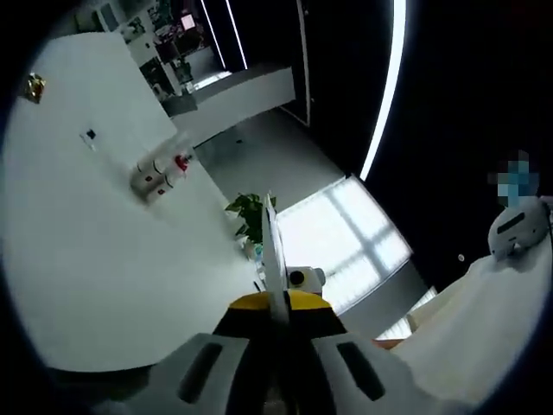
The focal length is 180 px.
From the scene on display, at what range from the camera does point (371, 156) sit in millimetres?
2098

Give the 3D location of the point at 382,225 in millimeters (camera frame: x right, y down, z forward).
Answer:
(1641, 278, 2581)

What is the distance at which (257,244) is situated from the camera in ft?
4.213

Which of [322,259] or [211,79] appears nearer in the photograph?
[322,259]

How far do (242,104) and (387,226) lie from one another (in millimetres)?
3097

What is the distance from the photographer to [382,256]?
237.3cm

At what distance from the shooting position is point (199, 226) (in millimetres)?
655

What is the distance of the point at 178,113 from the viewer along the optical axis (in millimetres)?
1634

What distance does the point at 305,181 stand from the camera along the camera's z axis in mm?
3000

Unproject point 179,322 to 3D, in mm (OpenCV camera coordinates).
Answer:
(-185, 212, 249)

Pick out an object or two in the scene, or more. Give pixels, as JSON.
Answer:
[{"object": "white counter", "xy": [95, 259]}]

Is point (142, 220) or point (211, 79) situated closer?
point (142, 220)

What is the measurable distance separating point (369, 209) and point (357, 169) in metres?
0.751

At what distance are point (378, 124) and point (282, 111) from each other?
275.8cm

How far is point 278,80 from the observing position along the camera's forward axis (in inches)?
100.30

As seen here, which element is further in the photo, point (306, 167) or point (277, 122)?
point (277, 122)

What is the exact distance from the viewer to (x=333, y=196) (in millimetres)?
2882

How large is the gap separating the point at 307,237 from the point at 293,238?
0.204 m
